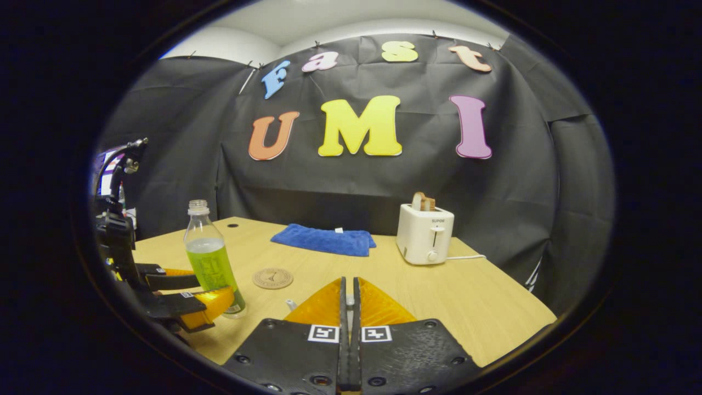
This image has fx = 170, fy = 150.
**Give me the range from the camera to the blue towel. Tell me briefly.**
23.2 inches, roughly.

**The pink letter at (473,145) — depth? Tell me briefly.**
Approximately 20.0 inches.

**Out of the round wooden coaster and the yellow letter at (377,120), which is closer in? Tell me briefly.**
That's the round wooden coaster.

